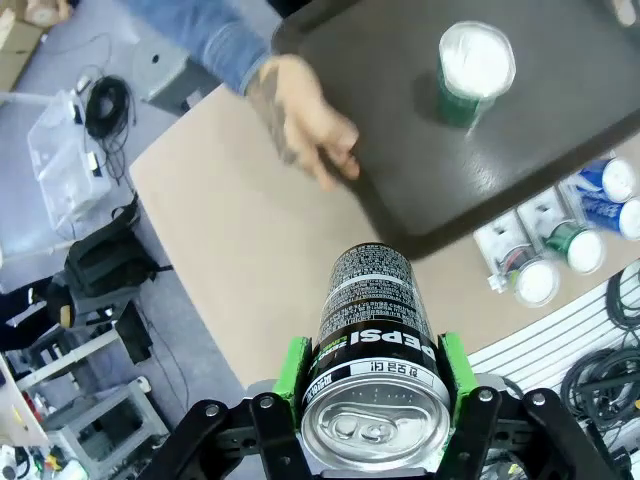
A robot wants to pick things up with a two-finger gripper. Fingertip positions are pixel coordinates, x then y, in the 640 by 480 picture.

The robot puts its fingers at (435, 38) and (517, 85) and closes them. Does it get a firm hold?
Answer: Yes

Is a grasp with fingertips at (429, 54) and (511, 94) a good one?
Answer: Yes

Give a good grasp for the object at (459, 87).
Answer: [[427, 52], [515, 95]]

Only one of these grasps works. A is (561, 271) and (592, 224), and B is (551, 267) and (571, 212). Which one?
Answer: A

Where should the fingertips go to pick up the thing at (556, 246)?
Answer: [[565, 273], [588, 220]]

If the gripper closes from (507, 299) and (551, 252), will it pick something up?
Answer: Yes

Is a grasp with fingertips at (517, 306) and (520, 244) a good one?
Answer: Yes

